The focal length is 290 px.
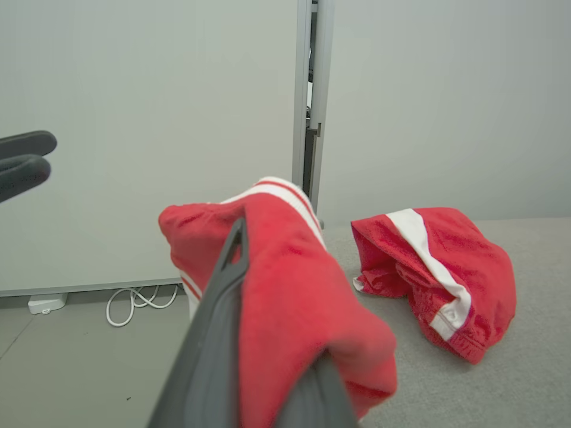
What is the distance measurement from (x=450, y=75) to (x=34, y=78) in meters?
0.947

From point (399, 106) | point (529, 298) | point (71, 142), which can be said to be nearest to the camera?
point (529, 298)

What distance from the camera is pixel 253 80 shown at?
651 mm

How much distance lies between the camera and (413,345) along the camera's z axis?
297mm

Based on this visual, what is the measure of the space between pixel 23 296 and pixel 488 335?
3.789 feet

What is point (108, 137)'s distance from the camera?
0.634m

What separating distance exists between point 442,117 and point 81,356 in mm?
1081

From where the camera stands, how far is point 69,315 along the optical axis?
77.4 cm

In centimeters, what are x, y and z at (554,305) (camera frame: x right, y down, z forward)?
(30.1, 10.3, 34.3)

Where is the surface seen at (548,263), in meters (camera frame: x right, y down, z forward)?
(0.359, 0.068, 0.419)

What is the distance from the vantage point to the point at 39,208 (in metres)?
0.665

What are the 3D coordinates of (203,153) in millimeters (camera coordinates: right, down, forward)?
(-202, -147, 696)

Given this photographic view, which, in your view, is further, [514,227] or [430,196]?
[430,196]

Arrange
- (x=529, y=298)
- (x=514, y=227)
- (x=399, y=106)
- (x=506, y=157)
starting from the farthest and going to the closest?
(x=506, y=157) → (x=399, y=106) → (x=514, y=227) → (x=529, y=298)

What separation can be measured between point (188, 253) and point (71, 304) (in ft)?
3.122

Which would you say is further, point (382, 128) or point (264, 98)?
point (382, 128)

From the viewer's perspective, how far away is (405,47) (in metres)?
0.682

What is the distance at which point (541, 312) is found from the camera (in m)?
0.332

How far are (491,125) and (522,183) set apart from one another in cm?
23.7

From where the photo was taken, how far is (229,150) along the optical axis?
27.77 inches

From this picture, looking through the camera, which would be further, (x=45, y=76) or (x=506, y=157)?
(x=506, y=157)

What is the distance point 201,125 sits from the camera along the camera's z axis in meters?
0.667

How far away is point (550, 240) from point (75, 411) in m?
0.924
